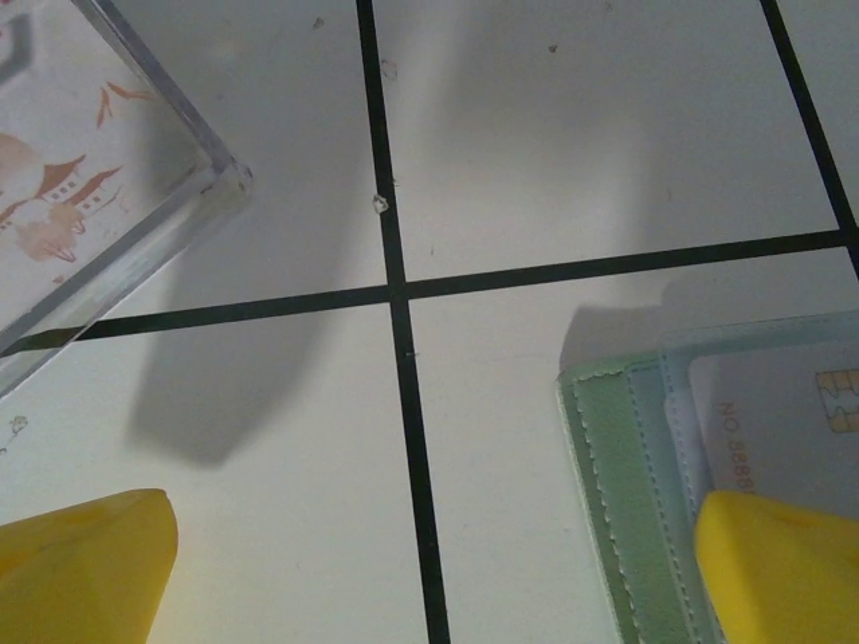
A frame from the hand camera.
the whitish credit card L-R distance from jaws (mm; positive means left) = -64
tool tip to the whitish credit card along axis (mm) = 13
